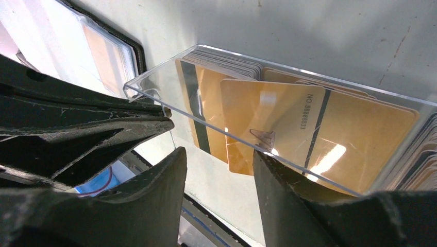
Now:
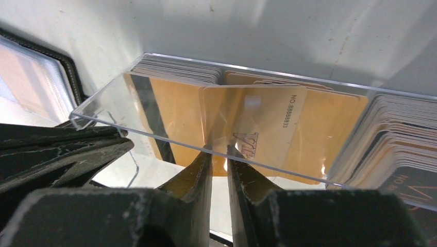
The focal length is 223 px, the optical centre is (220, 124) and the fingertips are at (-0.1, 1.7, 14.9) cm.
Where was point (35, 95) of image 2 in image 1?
[113, 76]
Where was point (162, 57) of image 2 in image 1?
[210, 49]
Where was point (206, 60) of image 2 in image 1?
[251, 56]
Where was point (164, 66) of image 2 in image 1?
[211, 57]
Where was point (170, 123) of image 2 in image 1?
[208, 108]
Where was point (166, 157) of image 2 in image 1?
[203, 146]
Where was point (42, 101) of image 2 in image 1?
[117, 81]
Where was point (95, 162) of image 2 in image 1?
[138, 133]
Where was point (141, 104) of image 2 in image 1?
[186, 87]
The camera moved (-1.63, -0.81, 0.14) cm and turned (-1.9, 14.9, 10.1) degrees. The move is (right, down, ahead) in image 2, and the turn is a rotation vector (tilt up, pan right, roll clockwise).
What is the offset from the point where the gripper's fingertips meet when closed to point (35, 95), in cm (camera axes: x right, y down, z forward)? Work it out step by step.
In image 1: (113, 76)
Lens distortion: small, but the shift is too small to rely on once the turn is undone
Depth ≈ 20.8 cm
Right of the camera ≈ -17.6 cm
Down from the camera ≈ -2.7 cm
From the fingertips = (right, down, depth) - fingertips = (-17.6, -2.7, 20.8) - (-0.1, 1.7, 14.9) = (-17.5, -4.4, 5.9) cm
Between the fingers? no
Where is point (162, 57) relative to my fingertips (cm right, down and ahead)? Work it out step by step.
In image 1: (210, 49)
Lens distortion: small
With the camera's turn undone = (210, 49) rotated by (1.9, -14.9, -10.1) degrees = (135, 45)
Shift in x = 135 - 162 = -27 px
Pixels from centre = 135 - 220 = -85 px
Depth = (focal length · move right - pixels from centre · move ahead) / shift = (223 · (-1.63) - (-85) · 0.14) / (-27) = (-363.49 - (-11.9)) / (-27) = -351.59 / (-27) = 13.0 cm
Right of the camera = (x - centre x) · depth / focal length = (162 - 220) · 13.0 / 223 = -3.4 cm
Down from the camera = (y - centre y) · depth / focal length = (57 - 124) · 13.0 / 223 = -3.9 cm
From the fingertips = (right, down, depth) - fingertips = (-3.4, -3.9, 13.0) - (-0.1, 1.7, 14.9) = (-3.3, -5.6, -1.9) cm
Between the fingers? no
